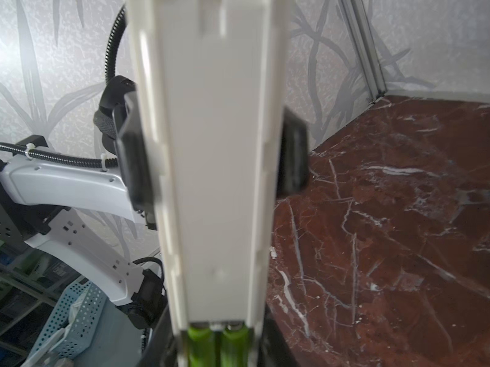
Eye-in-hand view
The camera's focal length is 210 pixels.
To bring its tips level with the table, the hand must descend 28.2 centimeters.
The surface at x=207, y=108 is 34.8 centimeters above the table.
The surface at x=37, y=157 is 40.4 centimeters above the table.
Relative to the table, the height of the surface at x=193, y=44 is 35.8 centimeters.
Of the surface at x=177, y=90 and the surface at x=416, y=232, the surface at x=177, y=90 is higher.
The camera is 35.5 centimeters above the table.
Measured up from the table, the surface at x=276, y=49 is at 34.8 centimeters.
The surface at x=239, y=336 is 29.3 centimeters above the table.
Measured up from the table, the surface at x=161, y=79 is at 35.8 centimeters.
